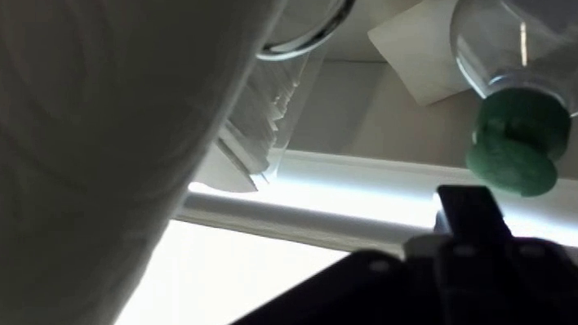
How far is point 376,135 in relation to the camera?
51.7 cm

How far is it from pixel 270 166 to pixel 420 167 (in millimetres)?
134

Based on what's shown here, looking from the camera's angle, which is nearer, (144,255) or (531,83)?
(144,255)

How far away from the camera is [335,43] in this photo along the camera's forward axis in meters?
0.559

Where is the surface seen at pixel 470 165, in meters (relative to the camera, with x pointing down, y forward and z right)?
(0.001, 0.192, 0.060)

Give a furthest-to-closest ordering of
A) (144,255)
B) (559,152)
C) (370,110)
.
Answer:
(370,110)
(559,152)
(144,255)

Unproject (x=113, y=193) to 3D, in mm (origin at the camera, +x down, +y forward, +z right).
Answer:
(5, 103, -29)

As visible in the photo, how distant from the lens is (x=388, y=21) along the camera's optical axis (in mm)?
469

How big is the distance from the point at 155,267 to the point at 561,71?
0.574 metres

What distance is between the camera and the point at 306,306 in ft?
0.348

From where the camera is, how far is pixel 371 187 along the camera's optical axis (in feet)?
1.802

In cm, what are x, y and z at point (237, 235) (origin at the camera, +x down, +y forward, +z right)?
(8.0, 66.4, -5.4)

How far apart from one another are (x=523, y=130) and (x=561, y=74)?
0.088 ft

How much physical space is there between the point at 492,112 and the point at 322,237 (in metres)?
0.432

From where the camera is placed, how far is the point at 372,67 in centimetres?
55.6

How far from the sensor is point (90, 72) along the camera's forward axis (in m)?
0.101

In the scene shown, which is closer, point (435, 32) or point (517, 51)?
point (517, 51)

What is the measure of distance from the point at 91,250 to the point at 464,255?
7.2cm

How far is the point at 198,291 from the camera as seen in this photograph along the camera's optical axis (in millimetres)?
649

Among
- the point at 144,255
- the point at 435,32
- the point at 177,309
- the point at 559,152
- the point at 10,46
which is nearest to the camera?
the point at 10,46

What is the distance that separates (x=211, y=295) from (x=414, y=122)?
0.945 feet

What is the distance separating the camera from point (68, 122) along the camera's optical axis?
9.7cm

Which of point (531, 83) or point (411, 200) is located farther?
point (411, 200)
